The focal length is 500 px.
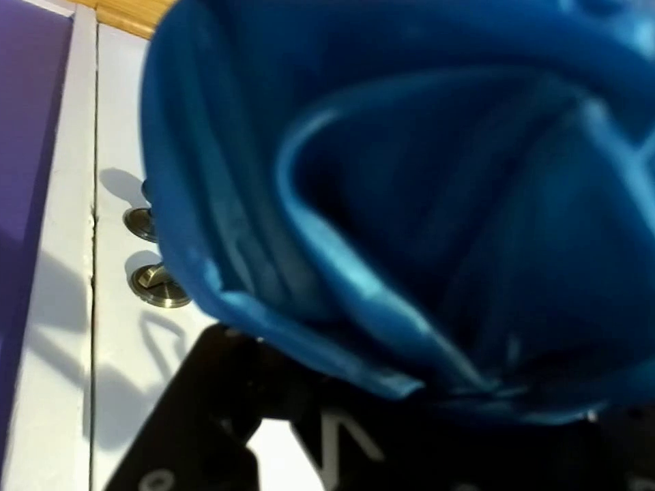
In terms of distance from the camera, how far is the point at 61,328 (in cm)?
42.2

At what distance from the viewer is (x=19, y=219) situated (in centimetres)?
51.8

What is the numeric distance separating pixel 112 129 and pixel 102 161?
116 millimetres

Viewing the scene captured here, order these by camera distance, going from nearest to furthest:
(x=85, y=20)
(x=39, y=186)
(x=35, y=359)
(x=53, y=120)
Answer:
(x=35, y=359) → (x=39, y=186) → (x=53, y=120) → (x=85, y=20)

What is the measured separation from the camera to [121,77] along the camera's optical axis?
98.5 centimetres

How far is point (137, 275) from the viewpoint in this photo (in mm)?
514

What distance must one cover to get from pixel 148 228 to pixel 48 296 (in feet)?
0.545

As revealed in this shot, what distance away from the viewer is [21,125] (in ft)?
2.189

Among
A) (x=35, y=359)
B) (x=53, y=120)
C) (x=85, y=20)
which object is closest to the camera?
(x=35, y=359)

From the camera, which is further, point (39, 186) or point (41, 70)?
point (41, 70)

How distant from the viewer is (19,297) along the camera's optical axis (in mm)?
437

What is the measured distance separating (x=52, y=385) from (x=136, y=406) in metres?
0.062

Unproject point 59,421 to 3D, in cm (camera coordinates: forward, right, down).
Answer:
(35.7, -18.8, 12.4)

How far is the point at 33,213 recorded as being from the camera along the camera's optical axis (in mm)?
535

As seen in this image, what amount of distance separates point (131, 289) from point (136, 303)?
19 mm

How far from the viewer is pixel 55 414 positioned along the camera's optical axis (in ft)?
1.179

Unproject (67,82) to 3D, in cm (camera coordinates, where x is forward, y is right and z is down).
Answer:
(81.9, -41.7, -26.2)

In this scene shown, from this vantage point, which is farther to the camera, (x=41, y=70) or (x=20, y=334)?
(x=41, y=70)

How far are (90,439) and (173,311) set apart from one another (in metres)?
0.162

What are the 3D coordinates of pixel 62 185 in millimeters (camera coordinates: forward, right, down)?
(583, -302, -69)

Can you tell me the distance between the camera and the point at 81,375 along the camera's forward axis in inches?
15.54

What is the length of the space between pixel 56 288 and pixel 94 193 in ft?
0.640

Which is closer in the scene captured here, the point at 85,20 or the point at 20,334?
the point at 20,334
